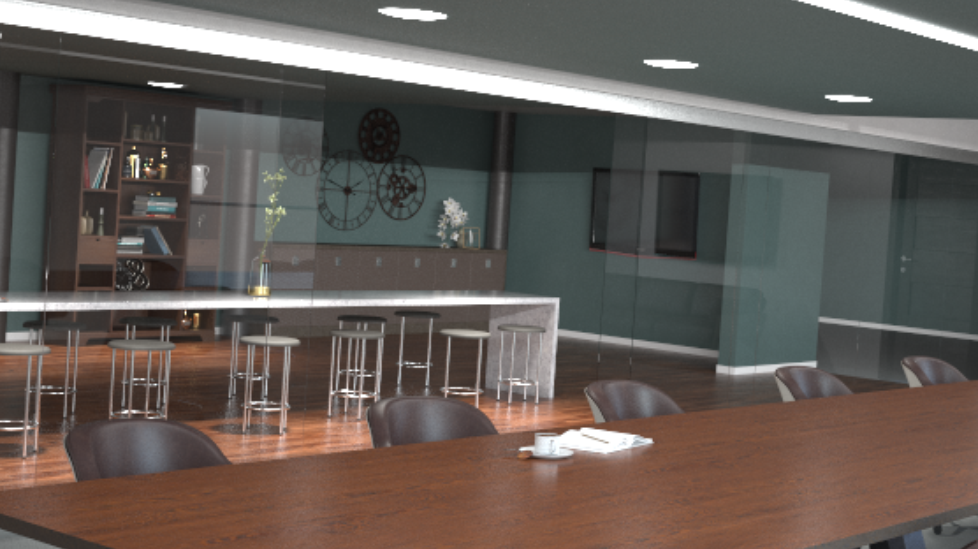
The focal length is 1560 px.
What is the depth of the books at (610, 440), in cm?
442.9
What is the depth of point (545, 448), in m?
4.13
